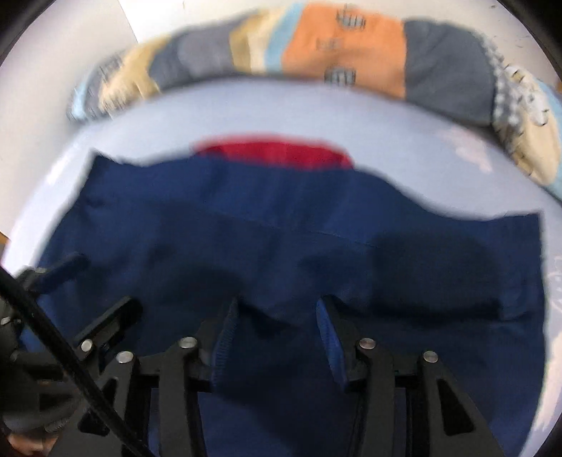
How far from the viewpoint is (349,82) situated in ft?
0.837

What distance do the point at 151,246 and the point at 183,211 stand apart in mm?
38

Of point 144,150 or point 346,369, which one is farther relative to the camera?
point 144,150

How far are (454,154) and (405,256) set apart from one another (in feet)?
0.556

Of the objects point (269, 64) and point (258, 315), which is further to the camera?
point (269, 64)

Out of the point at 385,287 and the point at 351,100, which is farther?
the point at 351,100

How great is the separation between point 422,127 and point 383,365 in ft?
0.872

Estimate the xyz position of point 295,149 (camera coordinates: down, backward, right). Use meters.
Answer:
(-0.065, -0.171, 0.012)

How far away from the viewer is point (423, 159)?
18.3 cm

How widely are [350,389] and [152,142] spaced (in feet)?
1.178

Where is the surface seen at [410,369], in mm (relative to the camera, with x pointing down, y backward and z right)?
(51, -58, 49)

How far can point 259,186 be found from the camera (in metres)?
0.164

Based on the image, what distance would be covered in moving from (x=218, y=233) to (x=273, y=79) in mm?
296

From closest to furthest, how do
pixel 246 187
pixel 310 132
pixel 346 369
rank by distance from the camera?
pixel 346 369, pixel 246 187, pixel 310 132

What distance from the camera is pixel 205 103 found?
30.1 centimetres

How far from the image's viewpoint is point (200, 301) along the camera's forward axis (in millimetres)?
124

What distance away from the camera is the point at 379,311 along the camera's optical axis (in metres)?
0.111

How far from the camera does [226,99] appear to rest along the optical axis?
29.2 centimetres

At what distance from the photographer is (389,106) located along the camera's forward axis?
0.761 feet

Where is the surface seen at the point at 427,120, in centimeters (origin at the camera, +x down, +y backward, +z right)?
(-14.4, -21.4, 19.1)

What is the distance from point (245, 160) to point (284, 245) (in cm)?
8.6

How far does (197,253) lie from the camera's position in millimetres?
142

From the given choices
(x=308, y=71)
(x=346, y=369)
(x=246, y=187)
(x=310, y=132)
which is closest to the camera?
(x=346, y=369)
